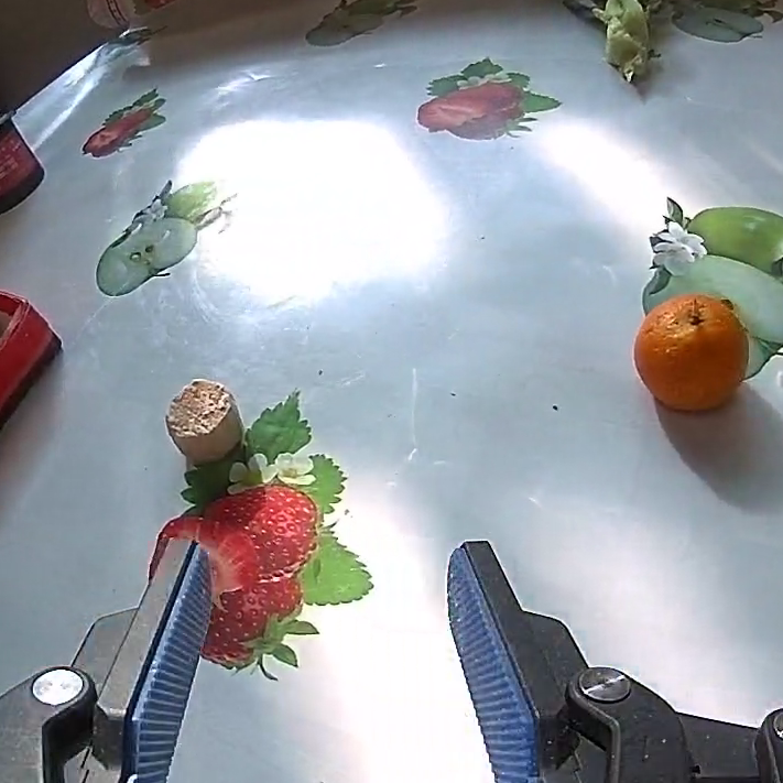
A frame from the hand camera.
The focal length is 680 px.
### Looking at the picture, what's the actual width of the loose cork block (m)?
0.025 m

